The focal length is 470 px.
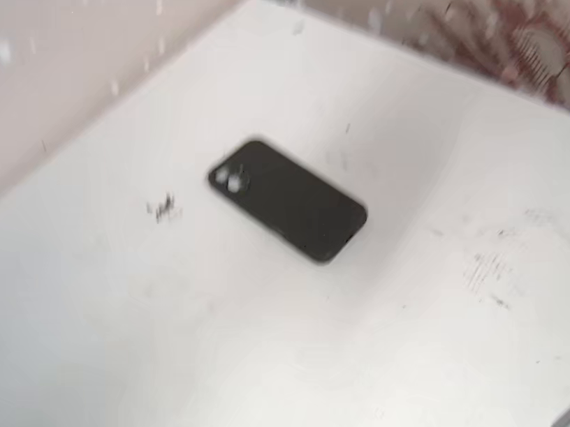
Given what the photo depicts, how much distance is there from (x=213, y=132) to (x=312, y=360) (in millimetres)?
263

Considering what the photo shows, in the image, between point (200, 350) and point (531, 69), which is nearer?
point (200, 350)

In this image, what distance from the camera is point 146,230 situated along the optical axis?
0.443 m

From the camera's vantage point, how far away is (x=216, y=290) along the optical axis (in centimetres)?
39.9

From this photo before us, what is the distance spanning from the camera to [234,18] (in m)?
0.641

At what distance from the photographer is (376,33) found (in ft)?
2.235

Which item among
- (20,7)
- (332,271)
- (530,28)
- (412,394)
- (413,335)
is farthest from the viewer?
(530,28)

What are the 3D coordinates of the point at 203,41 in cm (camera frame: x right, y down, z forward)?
(-9.4, -18.9, 61.5)

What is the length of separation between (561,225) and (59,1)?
0.505 m

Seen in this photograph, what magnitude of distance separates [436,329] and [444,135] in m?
0.215

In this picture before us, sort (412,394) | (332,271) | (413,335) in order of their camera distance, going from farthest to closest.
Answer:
(332,271), (413,335), (412,394)

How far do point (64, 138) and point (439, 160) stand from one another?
1.278 ft

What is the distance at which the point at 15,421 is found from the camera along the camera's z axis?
13.48 inches

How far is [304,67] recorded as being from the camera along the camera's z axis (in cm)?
57.7

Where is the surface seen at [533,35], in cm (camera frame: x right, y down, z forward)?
(28.7, -18.7, 54.8)

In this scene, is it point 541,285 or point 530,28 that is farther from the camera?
point 530,28

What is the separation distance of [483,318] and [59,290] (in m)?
0.353

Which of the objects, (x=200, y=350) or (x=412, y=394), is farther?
(x=200, y=350)

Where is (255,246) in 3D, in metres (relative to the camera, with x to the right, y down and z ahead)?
(-0.024, 0.030, 0.424)

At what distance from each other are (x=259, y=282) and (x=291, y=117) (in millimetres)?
196

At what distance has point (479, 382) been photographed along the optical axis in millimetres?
333

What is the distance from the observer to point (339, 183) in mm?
464

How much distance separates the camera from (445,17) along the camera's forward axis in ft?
1.980
